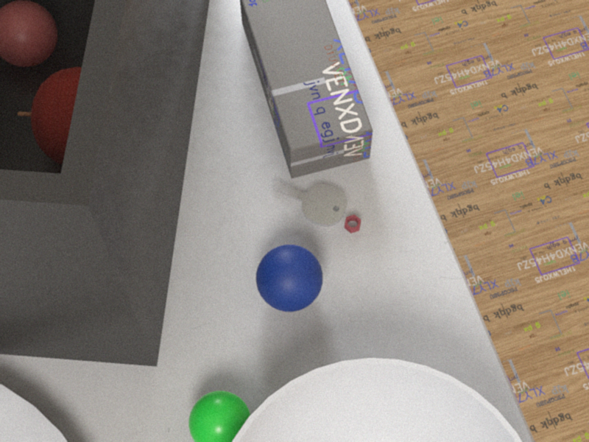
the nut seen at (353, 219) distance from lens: 26.5 inches
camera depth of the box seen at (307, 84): 26.5 inches
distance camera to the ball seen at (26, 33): 27.1 inches
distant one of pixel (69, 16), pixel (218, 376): pixel (69, 16)
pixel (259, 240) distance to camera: 26.4 inches
